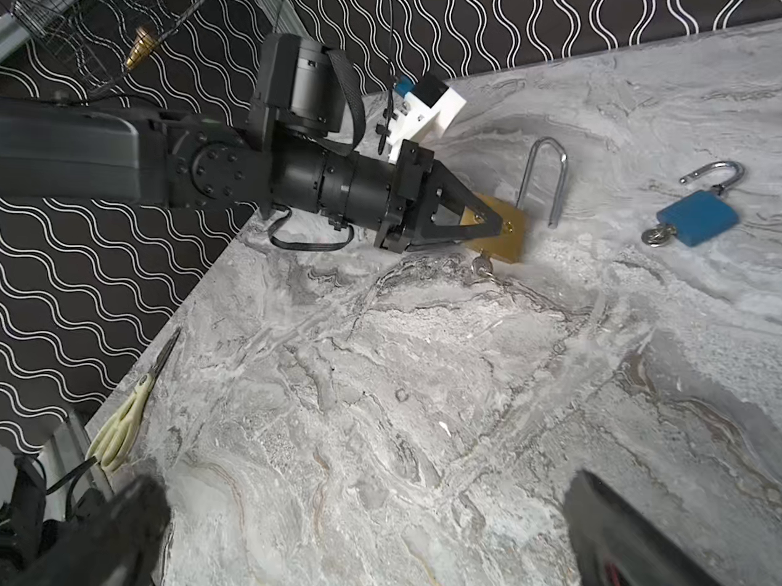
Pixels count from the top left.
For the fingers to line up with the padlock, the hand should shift 25.6cm right.
